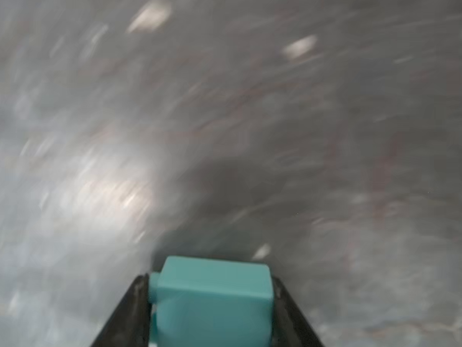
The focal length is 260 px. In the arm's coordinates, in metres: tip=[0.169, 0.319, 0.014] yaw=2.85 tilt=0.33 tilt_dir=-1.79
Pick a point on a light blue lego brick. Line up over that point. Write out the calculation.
Light blue lego brick: at (212, 313)
Going straight down, the gripper lands at: (213, 288)
Error right in the picture ≈ 0.000 m
Error up in the picture ≈ 0.003 m
Picture right, in the arm's axes = (cos(yaw), sin(yaw)) = (cos(2.85), sin(2.85)) = (-0.958, 0.287)
Picture up, in the arm's axes = (-sin(yaw), cos(yaw)) = (-0.287, -0.958)
Move = error right * picture right + error up * picture up = 0.000 * (-0.958, 0.287) + 0.003 * (-0.287, -0.958) = (-0.001, -0.003) m
Target = tip + move = (0.169, 0.319) + (-0.001, -0.003) = (0.168, 0.316) m
Length of the move = sqrt((-0.001)^2 + (-0.003)^2) = 0.003 m
Already lined up (within 0.02 m)? 0.003 < 0.02, so yes
